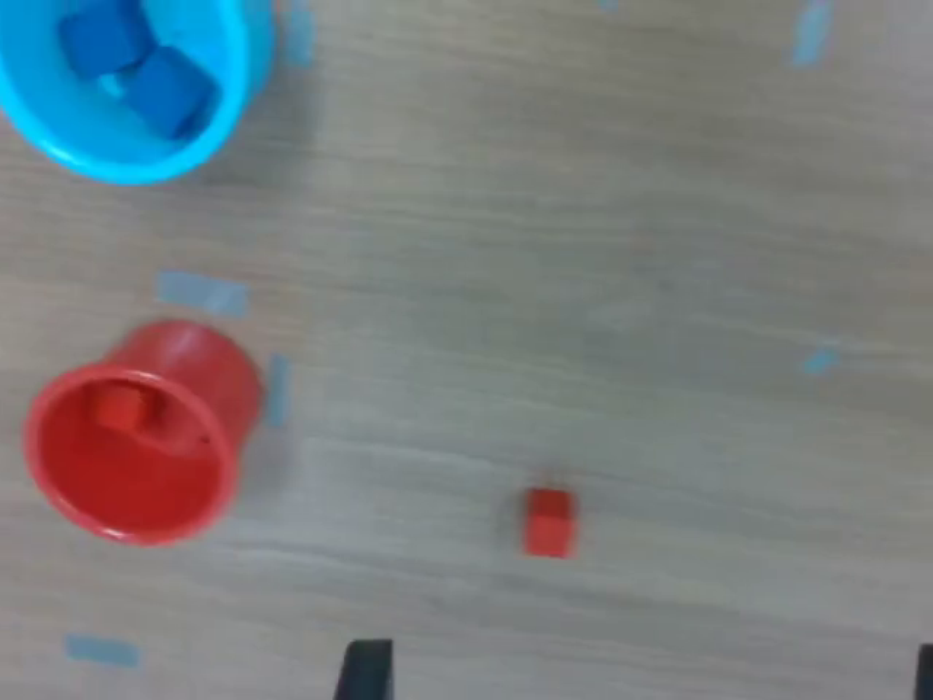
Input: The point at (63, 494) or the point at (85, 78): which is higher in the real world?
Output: the point at (63, 494)
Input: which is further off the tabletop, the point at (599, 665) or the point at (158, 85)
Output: the point at (158, 85)
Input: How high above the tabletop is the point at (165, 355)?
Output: roughly 2 inches
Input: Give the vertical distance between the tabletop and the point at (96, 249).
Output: roughly 0 inches
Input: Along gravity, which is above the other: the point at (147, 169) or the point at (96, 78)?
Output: the point at (147, 169)
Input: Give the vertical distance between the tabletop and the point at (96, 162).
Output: roughly 3 inches
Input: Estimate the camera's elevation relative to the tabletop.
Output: roughly 16 inches
